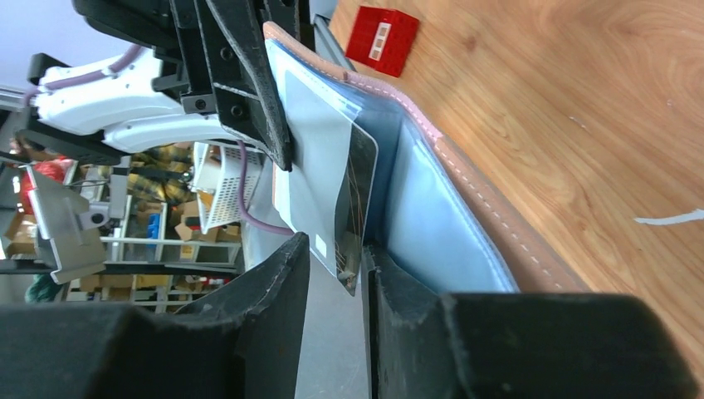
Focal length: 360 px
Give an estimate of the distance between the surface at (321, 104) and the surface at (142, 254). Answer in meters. 4.42 m
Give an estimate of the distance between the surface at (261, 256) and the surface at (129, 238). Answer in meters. 3.72 m
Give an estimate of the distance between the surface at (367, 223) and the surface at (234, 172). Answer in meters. 0.75 m
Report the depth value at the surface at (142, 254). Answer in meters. 3.87 m
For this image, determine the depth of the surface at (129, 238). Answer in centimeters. 381 cm
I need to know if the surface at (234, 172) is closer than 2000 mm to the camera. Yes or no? Yes
